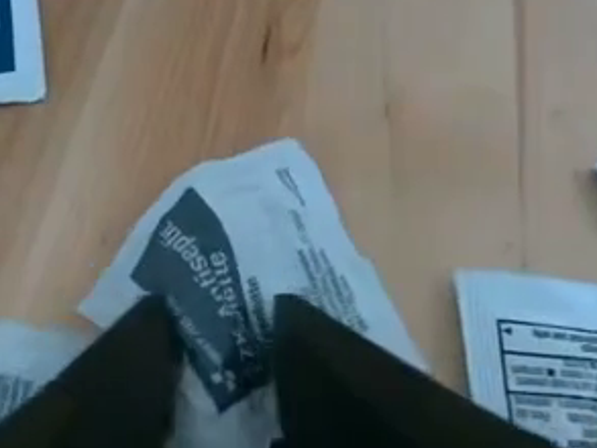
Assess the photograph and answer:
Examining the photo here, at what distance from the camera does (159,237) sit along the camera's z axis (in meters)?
0.113

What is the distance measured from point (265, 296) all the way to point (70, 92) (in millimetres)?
61

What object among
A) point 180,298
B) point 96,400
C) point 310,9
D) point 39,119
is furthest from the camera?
point 310,9

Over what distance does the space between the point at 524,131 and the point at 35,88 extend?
10.1cm

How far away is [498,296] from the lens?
0.126 m

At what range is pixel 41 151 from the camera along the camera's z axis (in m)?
0.124

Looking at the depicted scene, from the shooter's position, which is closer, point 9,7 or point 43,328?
point 43,328

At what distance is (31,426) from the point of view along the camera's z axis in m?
0.060

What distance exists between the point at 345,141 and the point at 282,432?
0.197ft

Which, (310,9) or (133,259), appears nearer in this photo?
(133,259)

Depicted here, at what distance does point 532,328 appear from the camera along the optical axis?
0.409ft

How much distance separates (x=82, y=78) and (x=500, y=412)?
0.100 m

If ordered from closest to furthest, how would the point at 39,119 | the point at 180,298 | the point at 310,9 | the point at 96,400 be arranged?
the point at 96,400 < the point at 180,298 < the point at 39,119 < the point at 310,9

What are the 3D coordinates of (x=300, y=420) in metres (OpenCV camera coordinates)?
(0.000, 0.027, 0.094)

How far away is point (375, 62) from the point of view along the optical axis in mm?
149

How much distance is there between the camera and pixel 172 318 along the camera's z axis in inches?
4.13

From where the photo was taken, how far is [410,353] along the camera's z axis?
4.63 inches

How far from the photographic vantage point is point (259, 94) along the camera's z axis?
13.9cm

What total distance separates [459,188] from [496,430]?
0.074 meters

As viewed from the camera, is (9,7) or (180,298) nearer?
(180,298)

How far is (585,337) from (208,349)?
0.066m

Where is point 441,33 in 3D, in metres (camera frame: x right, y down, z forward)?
(0.031, -0.042, 0.155)

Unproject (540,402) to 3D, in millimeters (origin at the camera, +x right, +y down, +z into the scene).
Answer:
(39, 29, 118)
